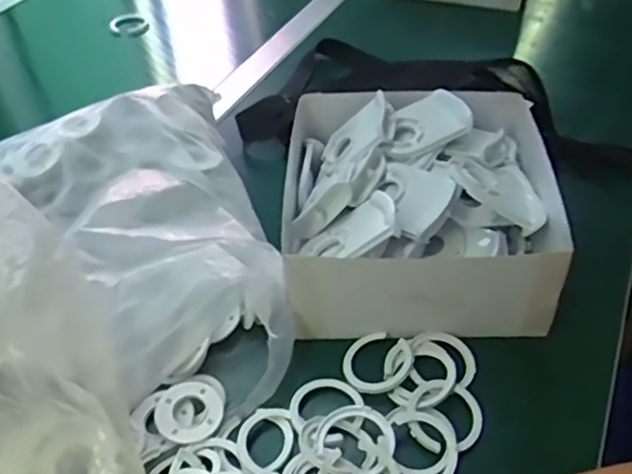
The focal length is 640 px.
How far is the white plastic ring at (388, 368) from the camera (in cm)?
46.7
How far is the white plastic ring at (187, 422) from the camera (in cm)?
43.6
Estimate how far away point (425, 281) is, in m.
0.485
